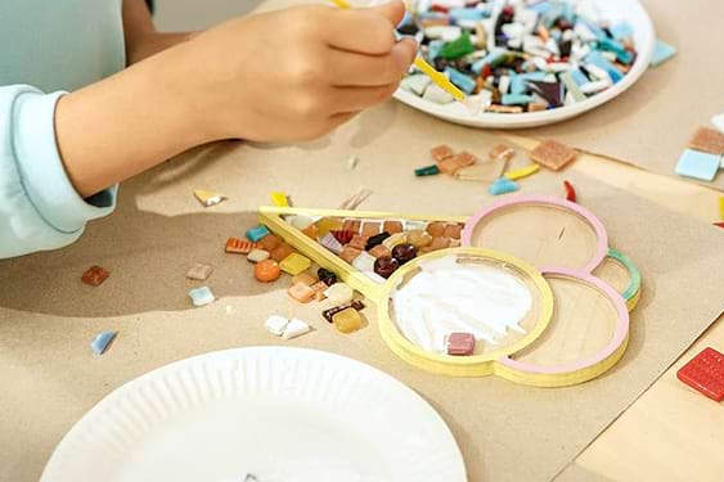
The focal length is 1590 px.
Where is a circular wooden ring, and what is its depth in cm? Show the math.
Position in the image: (468, 360)
Endpoints: (382, 336), (553, 297)
Apparent span = √((553 − 382)² + (336 − 297)²) = 175 px
Physical span ≈ 8.1 cm
Depth = focal length × physical span / apparent span = 1590 × 8.1 / 175 = 73.6 cm
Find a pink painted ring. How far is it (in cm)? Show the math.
Position in the image: (544, 202)
Endpoints: (472, 215), (607, 237)
Apparent span = √((607 − 472)² + (237 − 215)²) = 137 px
Physical span ≈ 6.8 cm
Depth = focal length × physical span / apparent span = 1590 × 6.8 / 137 = 78.9 cm
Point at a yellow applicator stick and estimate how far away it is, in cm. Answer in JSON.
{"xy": [417, 61], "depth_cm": 79.7}
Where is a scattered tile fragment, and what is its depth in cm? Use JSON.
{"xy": [713, 374], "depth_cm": 72.0}
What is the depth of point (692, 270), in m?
0.778
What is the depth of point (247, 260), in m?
0.798
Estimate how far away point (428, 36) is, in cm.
94.5
